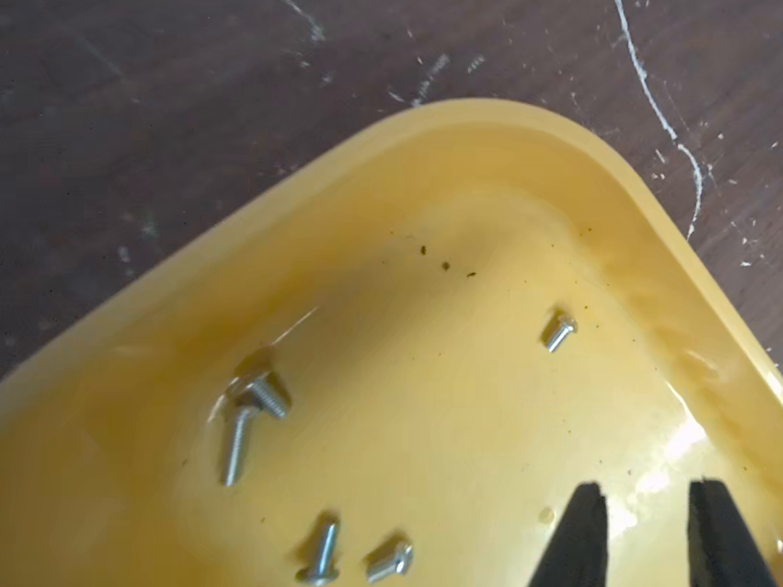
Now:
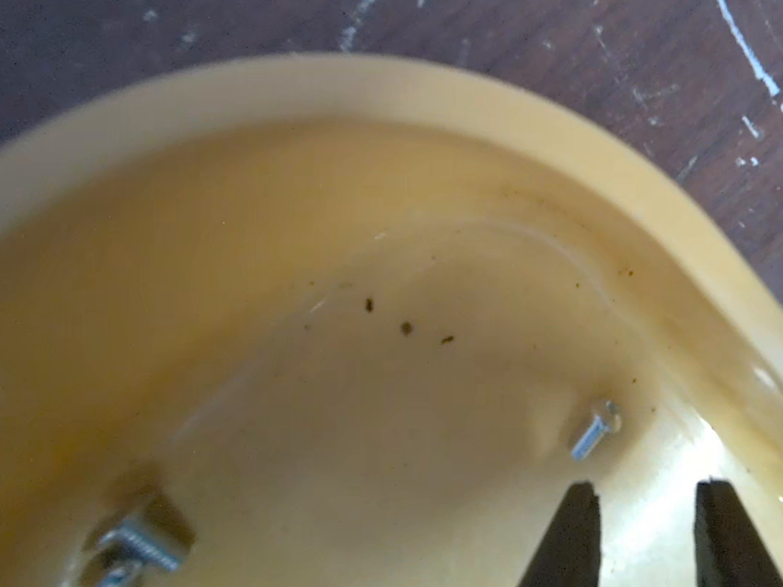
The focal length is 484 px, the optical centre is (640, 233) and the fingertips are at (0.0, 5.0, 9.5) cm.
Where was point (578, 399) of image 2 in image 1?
[553, 315]
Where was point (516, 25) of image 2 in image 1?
[525, 88]
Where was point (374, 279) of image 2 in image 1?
[425, 233]
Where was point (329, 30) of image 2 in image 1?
[413, 81]
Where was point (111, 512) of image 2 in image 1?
[241, 376]
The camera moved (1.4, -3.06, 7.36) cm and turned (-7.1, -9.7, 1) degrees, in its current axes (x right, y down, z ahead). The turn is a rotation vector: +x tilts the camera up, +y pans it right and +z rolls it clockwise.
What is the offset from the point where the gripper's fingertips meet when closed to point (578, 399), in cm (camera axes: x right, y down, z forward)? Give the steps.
In image 1: (553, 315)
Lens distortion: small
Corrected for the turn = (553, 315) rotated by (7.1, 9.7, -1) degrees = (637, 254)
Parallax in y = 254 - 399 = -145 px
Pixels from centre = 254 - 233 = 21 px
Depth = (focal length * move down - pixels from centre * move ahead) / parallax = (484 * (-3.06) - 21 * 7.36) / (-145) = (-1481.04 - 154.56) / (-145) = -1635.6 / (-145) = 11.3 cm
Right of the camera ≈ -1.5 cm
Down from the camera ≈ 3.6 cm
Offset = (right, down, depth) - fingertips = (-1.5, 3.6, 11.3) - (0.0, 5.0, 9.5) = (-1.5, -1.4, 1.8) cm
If I closed now, would that point be between the fingertips? no
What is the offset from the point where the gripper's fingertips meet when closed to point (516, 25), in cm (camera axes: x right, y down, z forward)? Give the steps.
In image 1: (525, 88)
Lens distortion: small
Corrected for the turn = (525, 88) rotated by (7.1, 9.7, -1) degrees = (603, 26)
Parallax in x = 603 - 516 = 87 px
Pixels from centre = 603 - 640 = -37 px
Depth = (focal length * move right - pixels from centre * move ahead) / parallax = (484 * 1.4 - (-37) * 7.36) / 87 = (677.6 - (-272.32)) / 87 = 949.92 / 87 = 10.9 cm
Right of the camera ≈ -2.8 cm
Down from the camera ≈ -4.4 cm
Offset = (right, down, depth) - fingertips = (-2.8, -4.4, 10.9) - (0.0, 5.0, 9.5) = (-2.8, -9.4, 1.4) cm
If I closed now, would that point be between the fingertips? no
